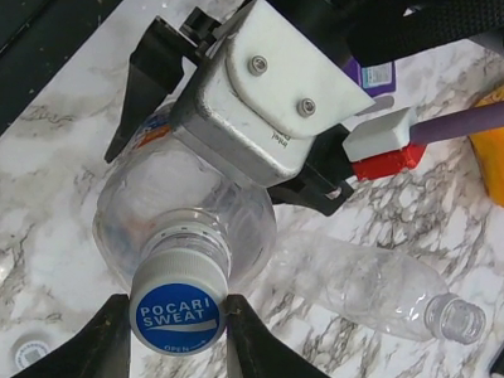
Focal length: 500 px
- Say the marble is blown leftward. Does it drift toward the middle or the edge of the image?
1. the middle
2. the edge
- 2
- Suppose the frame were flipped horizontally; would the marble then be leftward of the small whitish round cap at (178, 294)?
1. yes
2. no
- 2
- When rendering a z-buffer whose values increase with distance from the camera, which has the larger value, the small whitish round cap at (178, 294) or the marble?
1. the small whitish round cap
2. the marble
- 2
